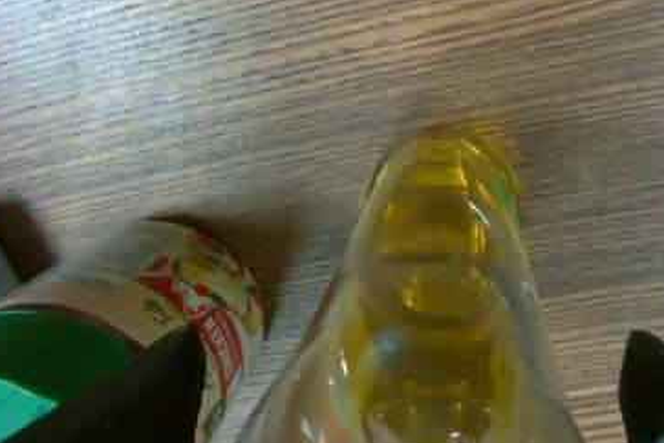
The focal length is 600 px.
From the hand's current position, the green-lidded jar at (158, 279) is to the left.
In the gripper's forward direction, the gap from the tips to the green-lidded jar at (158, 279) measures 57 mm.
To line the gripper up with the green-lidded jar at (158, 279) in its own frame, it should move 68 mm left and 28 mm down.
